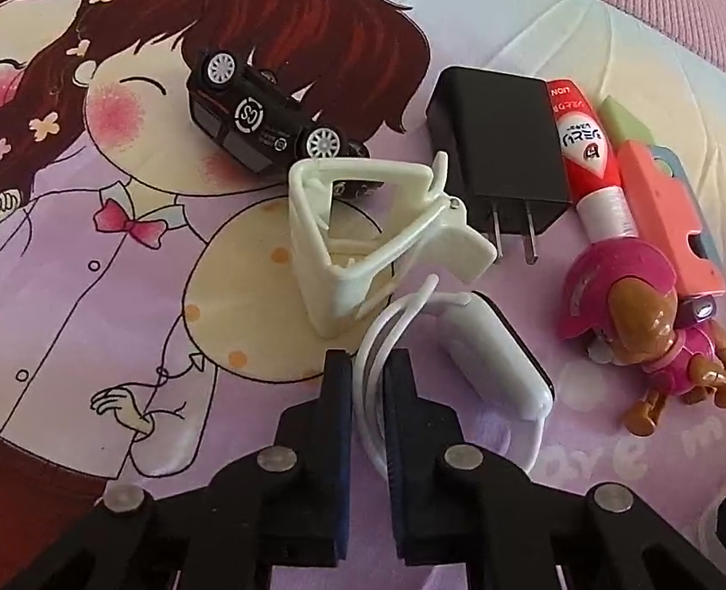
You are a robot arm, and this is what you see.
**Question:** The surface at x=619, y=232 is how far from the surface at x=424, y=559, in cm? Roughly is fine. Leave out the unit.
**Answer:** 13

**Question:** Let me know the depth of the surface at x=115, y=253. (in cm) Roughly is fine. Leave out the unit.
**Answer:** 14

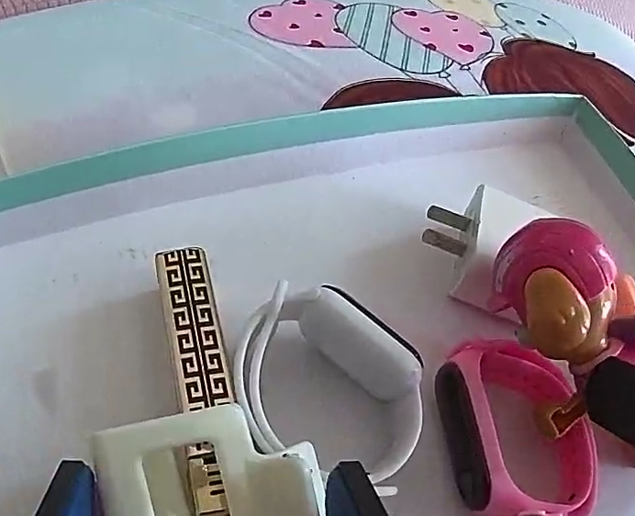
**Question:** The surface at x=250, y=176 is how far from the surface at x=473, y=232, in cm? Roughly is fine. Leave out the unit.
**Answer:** 8

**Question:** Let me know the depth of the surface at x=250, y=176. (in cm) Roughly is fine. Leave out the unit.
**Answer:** 21

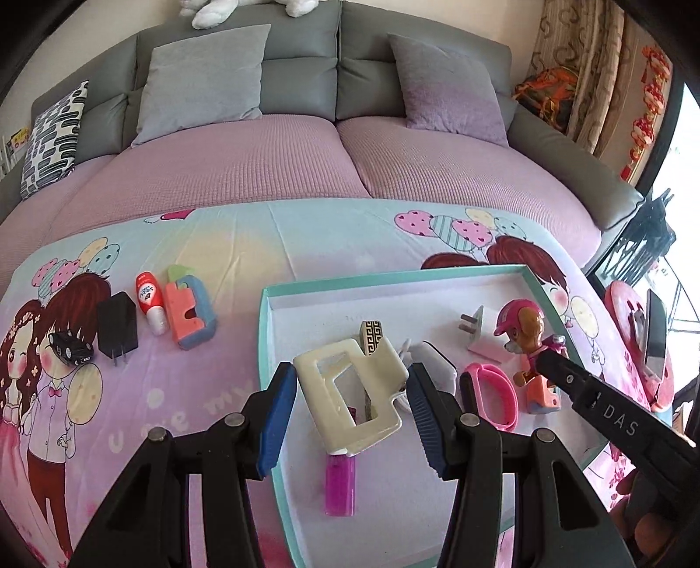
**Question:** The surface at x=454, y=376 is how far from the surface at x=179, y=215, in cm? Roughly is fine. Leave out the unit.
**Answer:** 38

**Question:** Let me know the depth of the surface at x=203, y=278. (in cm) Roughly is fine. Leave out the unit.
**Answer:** 25

